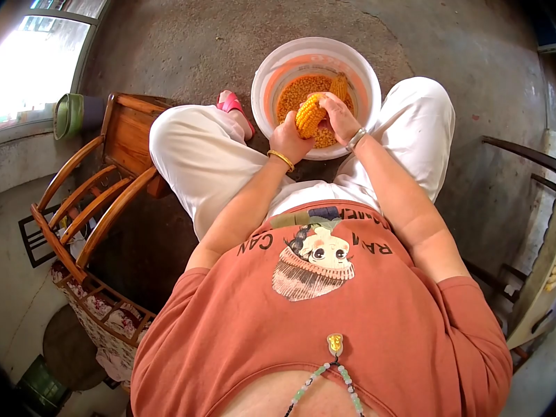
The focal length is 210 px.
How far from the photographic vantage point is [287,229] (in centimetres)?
29.1

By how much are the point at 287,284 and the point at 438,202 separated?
3.098 ft

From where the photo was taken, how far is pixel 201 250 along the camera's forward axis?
33.9 centimetres

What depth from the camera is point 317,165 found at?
81.6 centimetres

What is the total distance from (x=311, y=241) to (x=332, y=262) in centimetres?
4.4

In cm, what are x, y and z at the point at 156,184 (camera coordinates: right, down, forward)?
(-38.1, -7.6, 58.8)

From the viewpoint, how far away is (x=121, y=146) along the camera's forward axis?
577 millimetres

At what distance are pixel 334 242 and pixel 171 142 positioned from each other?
0.331m

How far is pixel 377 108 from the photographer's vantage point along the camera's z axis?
1.388 feet

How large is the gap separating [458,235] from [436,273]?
92.4cm

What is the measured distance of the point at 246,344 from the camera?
0.531 feet

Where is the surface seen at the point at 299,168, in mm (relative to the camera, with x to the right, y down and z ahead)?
(85, -157, 836)

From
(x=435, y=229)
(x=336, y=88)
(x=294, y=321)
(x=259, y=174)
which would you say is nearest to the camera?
(x=294, y=321)

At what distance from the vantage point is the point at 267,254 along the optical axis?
0.267 meters

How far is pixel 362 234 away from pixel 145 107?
0.676 metres

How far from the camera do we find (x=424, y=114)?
0.943ft

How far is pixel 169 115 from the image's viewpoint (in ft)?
1.162

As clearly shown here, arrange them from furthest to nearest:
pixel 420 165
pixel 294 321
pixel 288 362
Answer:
pixel 420 165, pixel 294 321, pixel 288 362

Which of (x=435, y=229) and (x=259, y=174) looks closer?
(x=435, y=229)

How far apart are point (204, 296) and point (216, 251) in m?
0.113

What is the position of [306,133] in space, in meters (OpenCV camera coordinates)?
(0.057, -0.153, 0.414)

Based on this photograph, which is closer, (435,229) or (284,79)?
(435,229)

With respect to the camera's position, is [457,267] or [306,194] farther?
[306,194]
